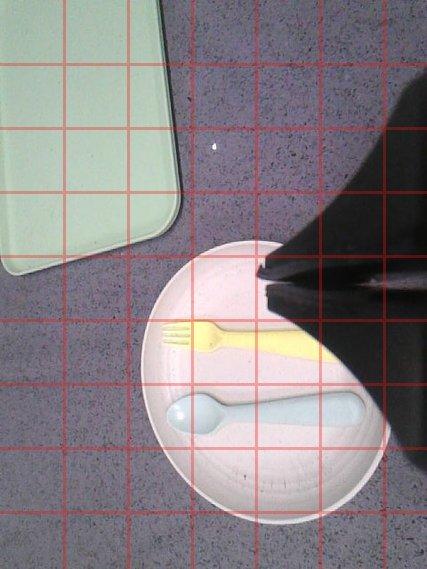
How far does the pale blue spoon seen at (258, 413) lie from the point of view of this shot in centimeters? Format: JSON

{"estimate_cm": 33.0}

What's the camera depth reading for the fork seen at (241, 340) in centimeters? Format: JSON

{"estimate_cm": 34.0}

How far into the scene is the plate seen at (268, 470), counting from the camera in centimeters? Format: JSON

{"estimate_cm": 32.9}

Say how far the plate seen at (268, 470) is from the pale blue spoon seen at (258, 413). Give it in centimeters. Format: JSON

{"estimate_cm": 4.3}

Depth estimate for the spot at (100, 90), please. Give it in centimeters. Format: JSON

{"estimate_cm": 44.6}

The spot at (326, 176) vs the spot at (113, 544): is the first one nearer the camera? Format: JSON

{"estimate": true}

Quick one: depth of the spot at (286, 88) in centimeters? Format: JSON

{"estimate_cm": 33.2}

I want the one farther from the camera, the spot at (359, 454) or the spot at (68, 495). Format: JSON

{"estimate": "spot at (68, 495)"}

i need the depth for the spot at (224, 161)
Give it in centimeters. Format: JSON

{"estimate_cm": 36.2}

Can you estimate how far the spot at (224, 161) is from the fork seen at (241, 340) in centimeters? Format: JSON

{"estimate_cm": 14.8}

